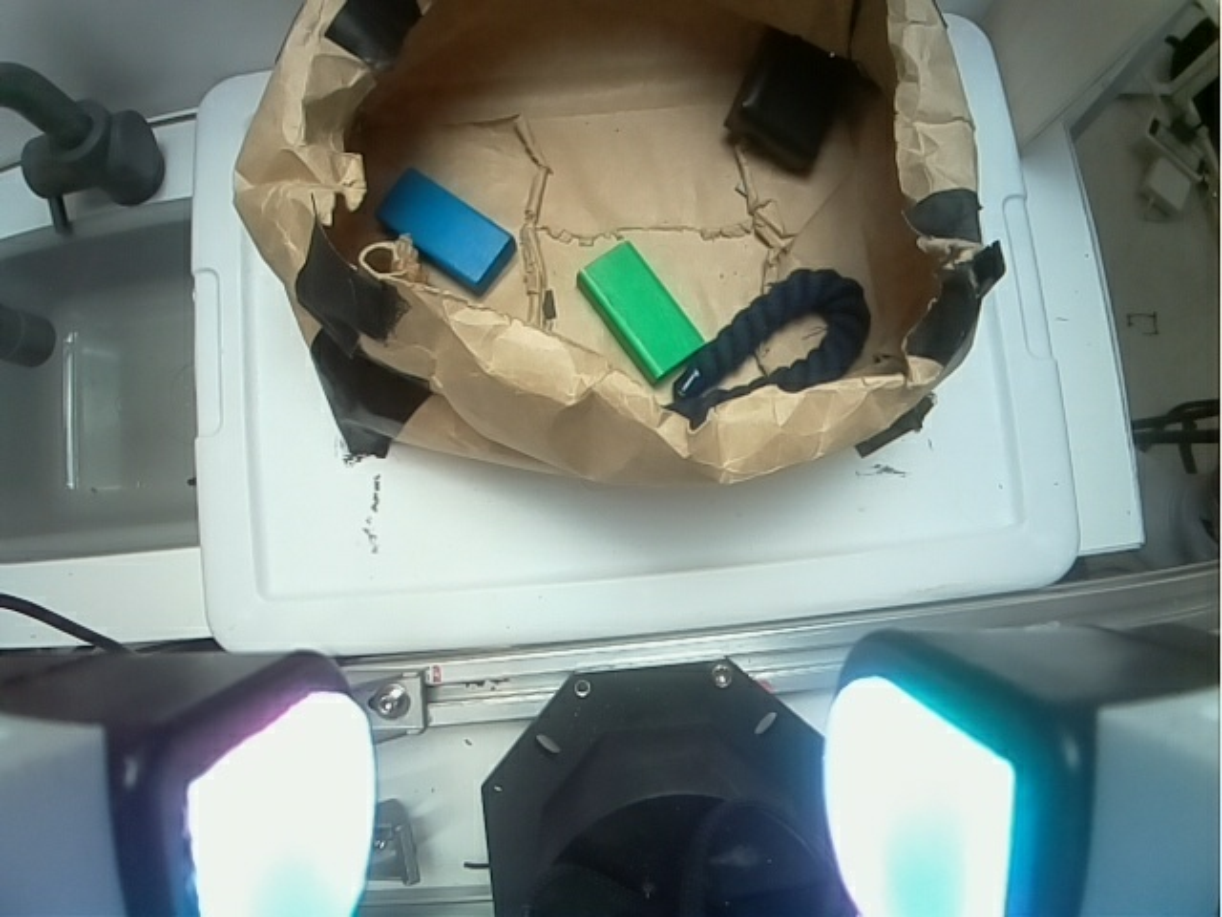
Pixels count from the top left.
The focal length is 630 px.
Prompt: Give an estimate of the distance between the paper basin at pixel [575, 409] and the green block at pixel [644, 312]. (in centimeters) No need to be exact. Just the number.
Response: 11

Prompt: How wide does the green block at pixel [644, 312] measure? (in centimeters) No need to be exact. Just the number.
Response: 3

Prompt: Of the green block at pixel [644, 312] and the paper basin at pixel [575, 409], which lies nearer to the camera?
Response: paper basin

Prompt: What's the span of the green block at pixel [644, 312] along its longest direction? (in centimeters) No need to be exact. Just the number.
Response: 6

